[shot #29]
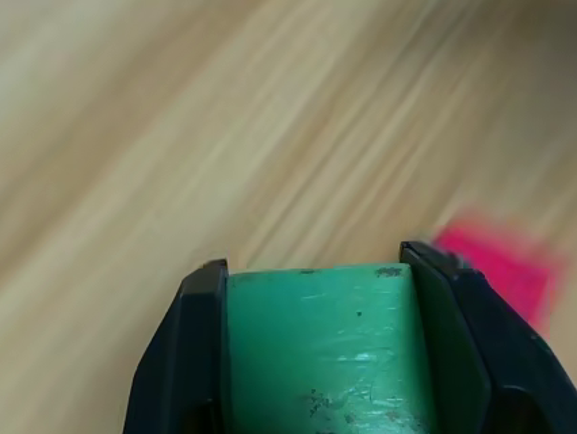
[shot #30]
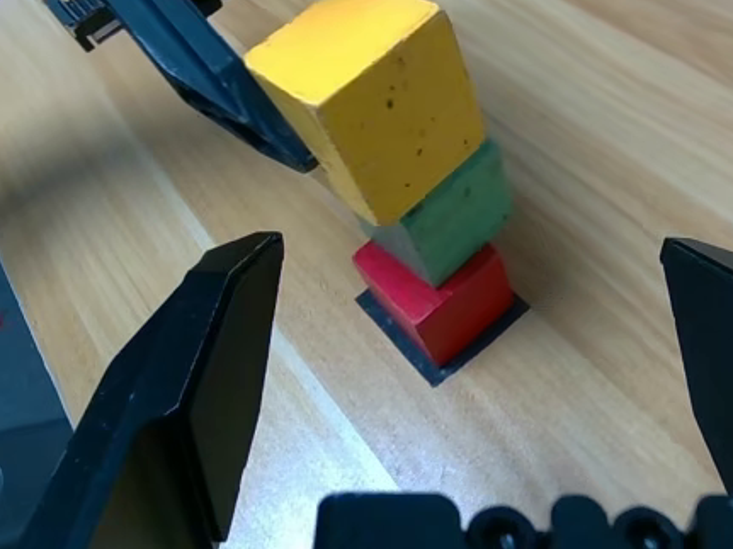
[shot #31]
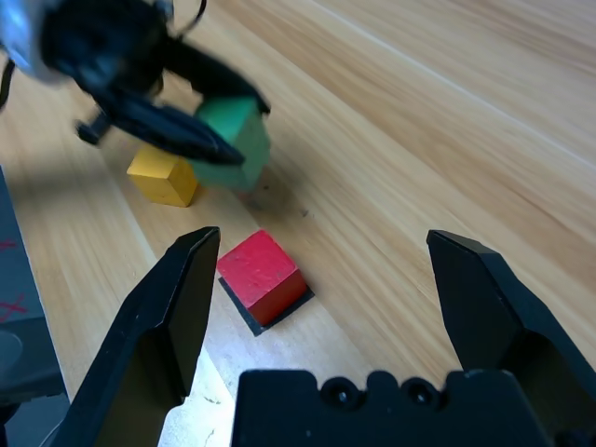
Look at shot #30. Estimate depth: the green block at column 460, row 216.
8.4 inches from the camera.
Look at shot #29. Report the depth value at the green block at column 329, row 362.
The camera is 4.3 inches from the green block at column 329, row 362.
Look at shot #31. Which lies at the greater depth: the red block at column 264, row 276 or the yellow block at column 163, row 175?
The yellow block, by depth.
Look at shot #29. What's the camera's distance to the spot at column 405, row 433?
It's roughly 4.2 inches from the lens.
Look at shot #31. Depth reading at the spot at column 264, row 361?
The spot at column 264, row 361 sits about 9.3 inches away.
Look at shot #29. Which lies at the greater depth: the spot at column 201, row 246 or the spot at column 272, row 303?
My answer is the spot at column 201, row 246.
